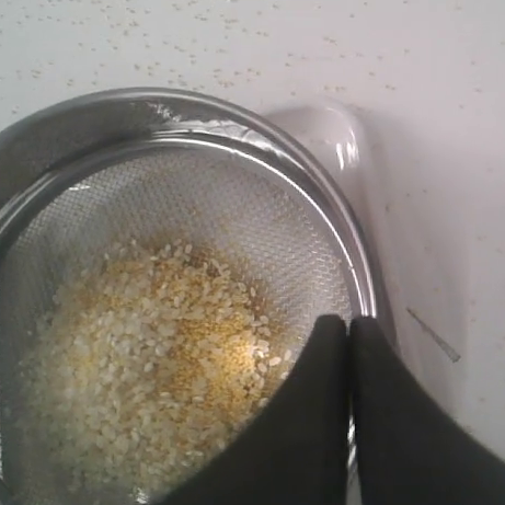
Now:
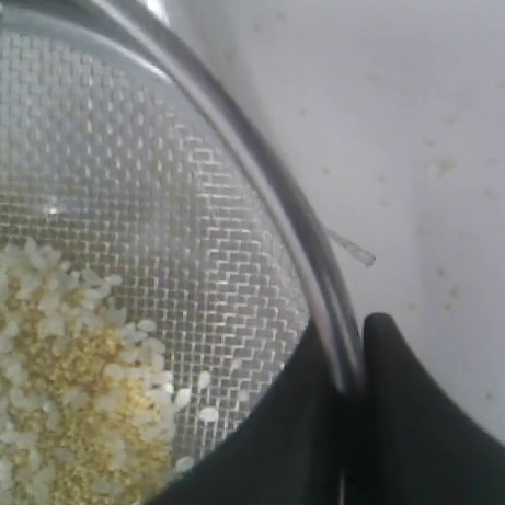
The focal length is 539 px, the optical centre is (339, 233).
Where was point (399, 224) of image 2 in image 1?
[481, 337]
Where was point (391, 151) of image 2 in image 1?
[483, 286]
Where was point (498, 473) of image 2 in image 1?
on the gripper
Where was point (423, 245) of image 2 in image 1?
[497, 356]
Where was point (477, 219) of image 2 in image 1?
out of view
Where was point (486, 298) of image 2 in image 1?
out of view
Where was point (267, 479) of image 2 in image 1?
on the gripper
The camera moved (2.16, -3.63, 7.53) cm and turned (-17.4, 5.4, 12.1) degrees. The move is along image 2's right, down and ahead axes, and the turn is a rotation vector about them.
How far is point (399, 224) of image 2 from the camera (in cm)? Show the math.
Same point in image 1: (481, 337)
Lens distortion: small
Corrected for the turn = (481, 337) rotated by (17.4, -5.4, -12.1) degrees = (428, 146)
Disparity in y = 146 - 224 = -78 px
Pixels from centre = 146 - 233 = -87 px
Depth = (focal length × move down - pixels from centre × move ahead) / disparity = (539 × (-3.63) - (-87) × 7.53) / (-78) = (-1956.57 - (-655.11)) / (-78) = -1301.46 / (-78) = 16.7 cm
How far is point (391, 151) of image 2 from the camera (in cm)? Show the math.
Same point in image 1: (483, 286)
Lens distortion: small
Corrected for the turn = (483, 286) rotated by (17.4, -5.4, -12.1) degrees = (423, 96)
Disparity in y = 96 - 151 = -55 px
Pixels from centre = 96 - 233 = -137 px
Depth = (focal length × move down - pixels from centre × move ahead) / disparity = (539 × (-3.63) - (-137) × 7.53) / (-55) = (-1956.57 - (-1031.61)) / (-55) = -924.96 / (-55) = 16.8 cm
